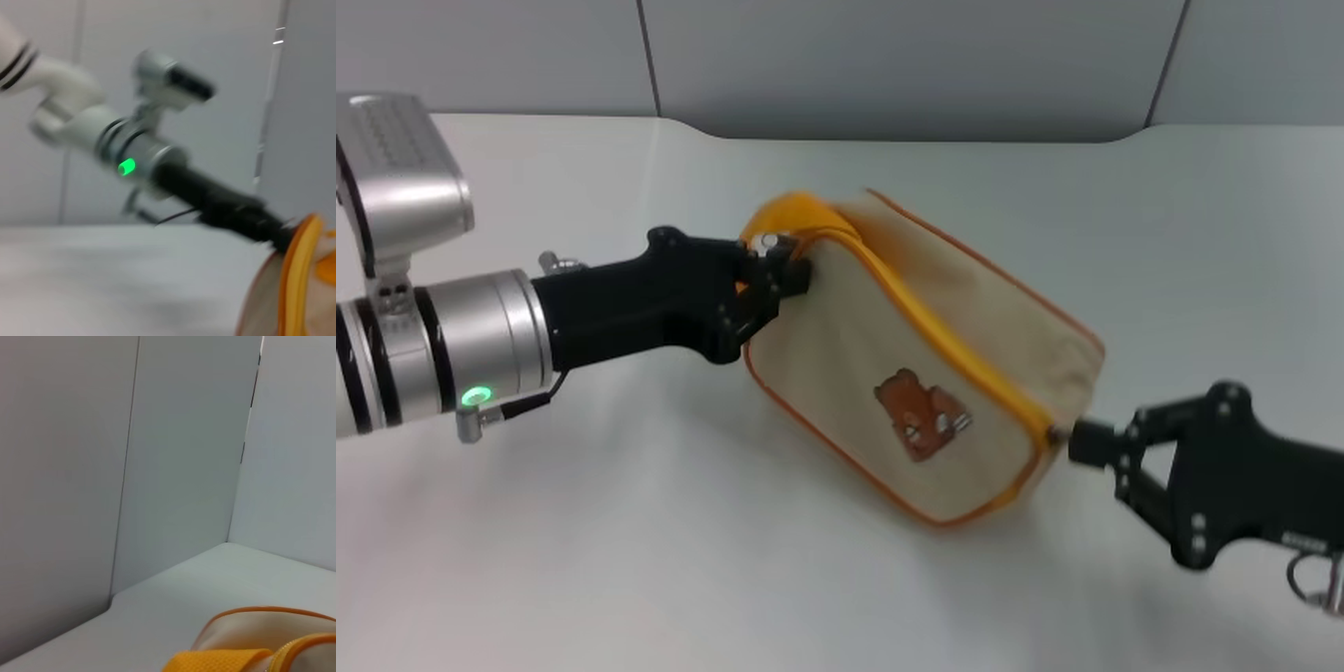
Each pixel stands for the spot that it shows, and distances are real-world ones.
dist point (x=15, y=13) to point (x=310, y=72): 57 centimeters
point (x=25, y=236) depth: 78 centimeters
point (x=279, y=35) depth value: 94 centimeters
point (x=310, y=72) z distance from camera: 87 centimeters
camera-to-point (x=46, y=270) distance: 66 centimeters
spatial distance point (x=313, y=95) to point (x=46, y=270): 61 centimeters
